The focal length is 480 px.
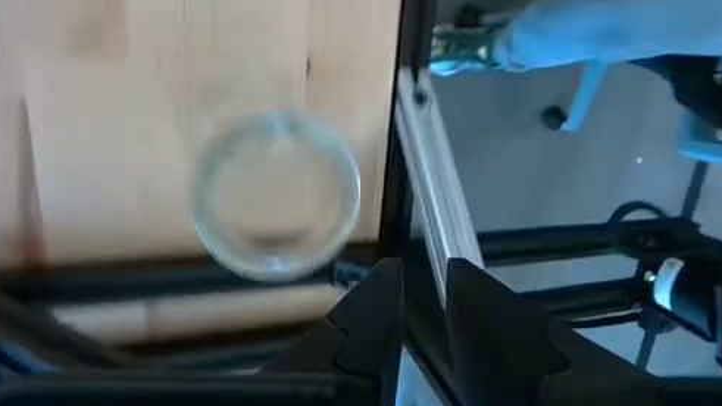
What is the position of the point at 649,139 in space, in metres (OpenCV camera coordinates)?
(0.864, -0.192, 1.369)

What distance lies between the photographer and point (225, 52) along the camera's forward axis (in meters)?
0.248

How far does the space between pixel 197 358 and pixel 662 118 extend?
59.18 inches

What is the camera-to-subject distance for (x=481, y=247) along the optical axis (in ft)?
1.058

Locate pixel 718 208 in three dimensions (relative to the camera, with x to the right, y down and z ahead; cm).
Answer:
(123.6, 1.8, 156.5)

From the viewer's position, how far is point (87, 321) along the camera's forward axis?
10.42 inches

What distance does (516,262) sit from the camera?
338 mm

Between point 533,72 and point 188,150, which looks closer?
point 188,150

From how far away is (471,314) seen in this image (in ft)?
0.272

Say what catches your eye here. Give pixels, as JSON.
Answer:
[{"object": "clear vase", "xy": [277, 197]}]

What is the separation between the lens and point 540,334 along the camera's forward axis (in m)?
0.068

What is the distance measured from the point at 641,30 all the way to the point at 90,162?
713 mm

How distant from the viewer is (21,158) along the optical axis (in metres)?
0.237

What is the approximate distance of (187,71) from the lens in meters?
0.246

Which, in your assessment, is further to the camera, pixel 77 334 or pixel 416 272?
pixel 416 272

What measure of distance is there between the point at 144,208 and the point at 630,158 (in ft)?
4.745

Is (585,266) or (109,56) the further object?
(585,266)

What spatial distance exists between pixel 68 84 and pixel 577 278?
36.6 cm
